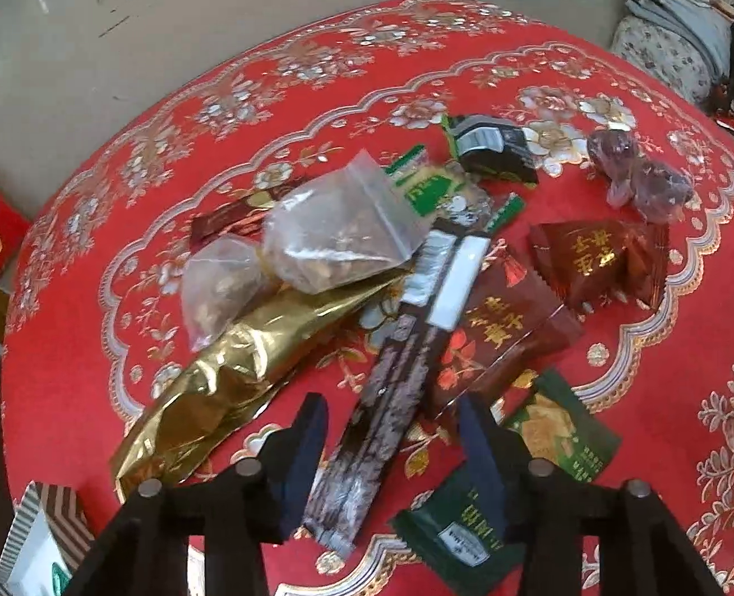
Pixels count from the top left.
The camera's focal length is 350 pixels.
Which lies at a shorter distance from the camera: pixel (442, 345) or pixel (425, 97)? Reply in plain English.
Of pixel (442, 345) and pixel (425, 97), the one in front from the camera's view is pixel (442, 345).
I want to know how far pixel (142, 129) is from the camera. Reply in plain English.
The z-distance from the camera to pixel (142, 129) is 343 mm.
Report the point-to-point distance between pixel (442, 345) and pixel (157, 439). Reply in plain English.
The direct distance between pixel (442, 345) and pixel (157, 439) works out to 122 mm.
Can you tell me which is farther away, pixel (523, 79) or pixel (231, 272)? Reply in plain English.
Comparing pixel (523, 79) with pixel (231, 272), the object at greater depth is pixel (523, 79).
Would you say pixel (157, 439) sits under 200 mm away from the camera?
yep
